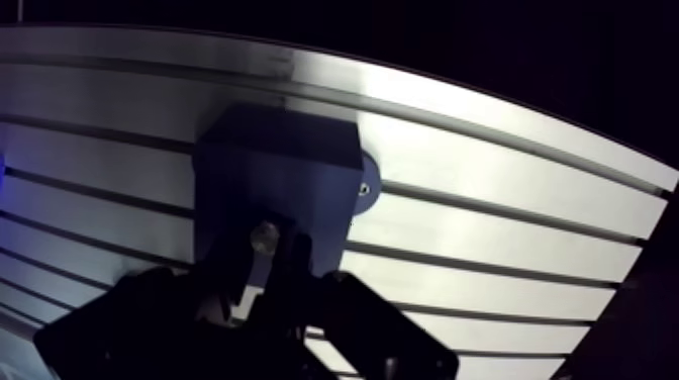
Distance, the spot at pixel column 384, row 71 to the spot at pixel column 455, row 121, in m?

0.056 metres

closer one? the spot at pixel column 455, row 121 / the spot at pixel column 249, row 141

the spot at pixel column 249, row 141

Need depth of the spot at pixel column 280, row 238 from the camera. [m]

0.166 metres

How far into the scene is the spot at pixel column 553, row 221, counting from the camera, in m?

0.264 metres

